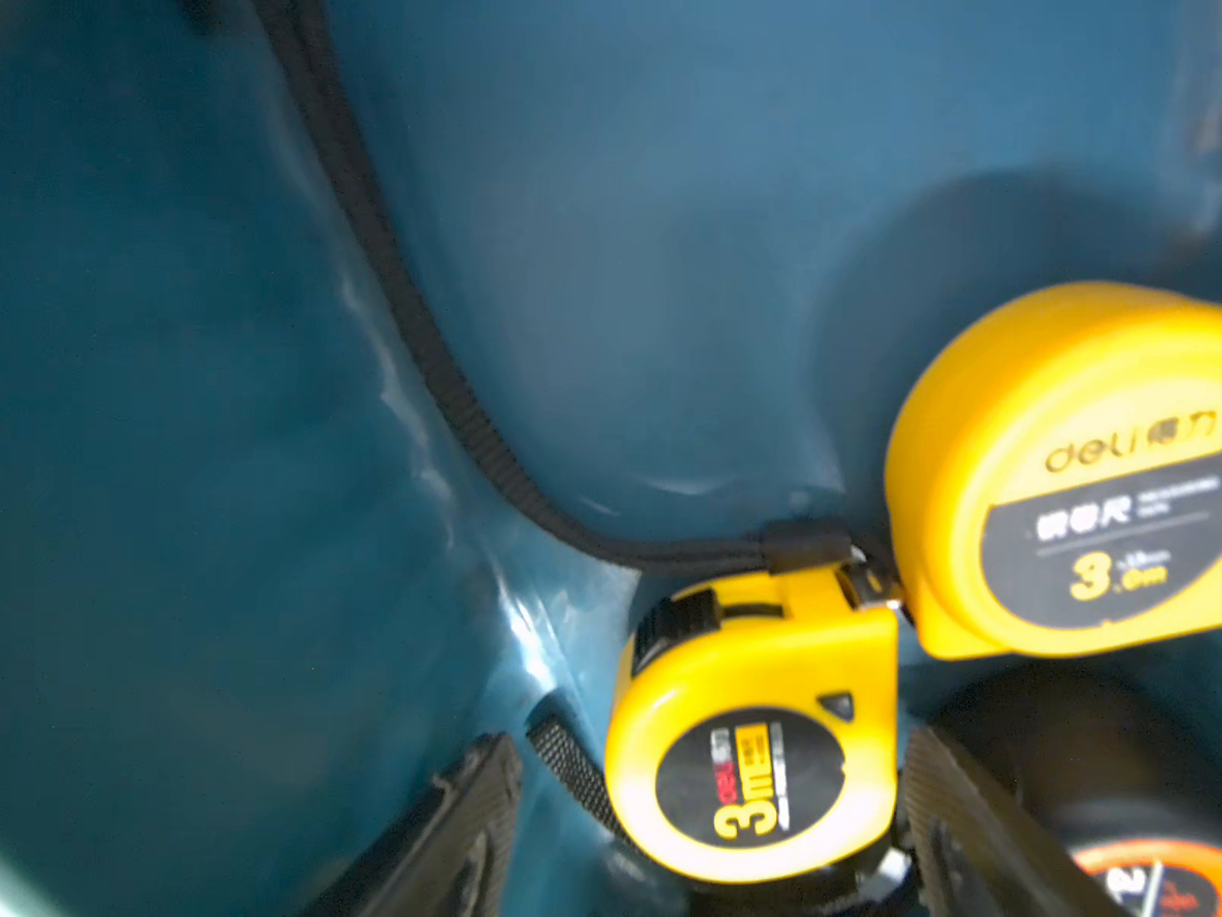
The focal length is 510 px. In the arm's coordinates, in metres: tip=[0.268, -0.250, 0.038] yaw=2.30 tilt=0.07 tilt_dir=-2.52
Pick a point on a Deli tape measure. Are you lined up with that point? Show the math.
Deli tape measure: at (1106, 441)
Spot straight below the gripper: (688, 749)
Gap right in the picture ≈ 0.056 m
Gap up in the picture ≈ 0.058 m
Picture right, in the arm's axes = (cos(yaw), sin(yaw)) = (cos(2.30), sin(2.30)) = (-0.666, 0.746)
Picture up, in the arm's axes = (-sin(yaw), cos(yaw)) = (-0.746, -0.666)
Move = gap right · picture right + gap up · picture up = 0.056 · (-0.666, 0.746) + 0.058 · (-0.746, -0.666) = (-0.081, 0.003) m
Target = tip + move = (0.268, -0.250) + (-0.081, 0.003) = (0.187, -0.247) m
Distance to move = √((-0.081)² + 0.003²) = 0.081 m
Lined up (within 0.02 m)? 0.081 ≥ 0.02, so no
